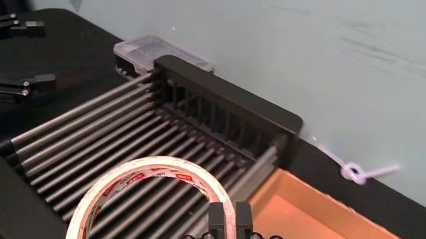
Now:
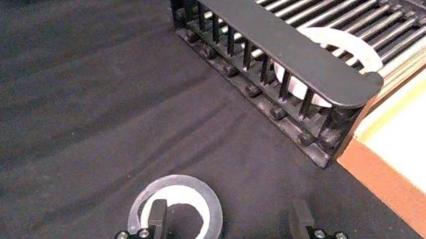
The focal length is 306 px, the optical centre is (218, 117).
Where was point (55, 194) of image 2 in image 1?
out of view
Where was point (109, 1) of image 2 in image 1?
out of view
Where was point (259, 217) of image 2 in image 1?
out of view
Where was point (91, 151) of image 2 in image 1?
out of view
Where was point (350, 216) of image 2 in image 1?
out of view
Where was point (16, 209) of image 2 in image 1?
out of view
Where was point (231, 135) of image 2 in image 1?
out of view
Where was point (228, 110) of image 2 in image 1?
out of view
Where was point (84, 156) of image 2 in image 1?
out of view
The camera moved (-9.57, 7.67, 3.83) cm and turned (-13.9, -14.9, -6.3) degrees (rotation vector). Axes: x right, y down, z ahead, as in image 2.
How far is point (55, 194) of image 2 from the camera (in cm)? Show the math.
In image 1: out of view, so can't triangulate
Depth by eye ≈ 22.5 cm
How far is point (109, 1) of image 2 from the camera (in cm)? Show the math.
In image 1: out of view, so can't triangulate
Depth by eye ≈ 37.6 cm
